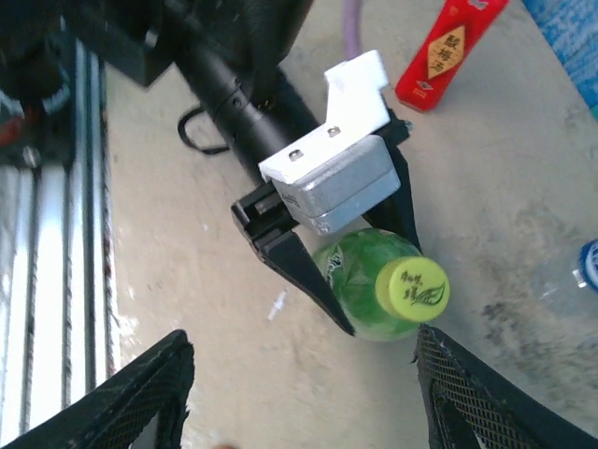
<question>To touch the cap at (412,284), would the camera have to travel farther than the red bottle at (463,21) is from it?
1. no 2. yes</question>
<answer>1</answer>
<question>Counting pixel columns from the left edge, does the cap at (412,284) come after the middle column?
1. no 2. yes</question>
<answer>2</answer>
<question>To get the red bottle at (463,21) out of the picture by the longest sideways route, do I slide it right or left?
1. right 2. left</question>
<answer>2</answer>
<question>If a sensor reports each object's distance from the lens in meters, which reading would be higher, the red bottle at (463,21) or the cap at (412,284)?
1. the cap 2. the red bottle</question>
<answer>2</answer>
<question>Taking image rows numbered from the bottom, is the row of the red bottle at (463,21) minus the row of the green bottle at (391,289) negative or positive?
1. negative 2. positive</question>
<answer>2</answer>
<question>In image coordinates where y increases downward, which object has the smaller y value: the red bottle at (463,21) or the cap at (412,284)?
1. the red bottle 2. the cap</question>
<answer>1</answer>
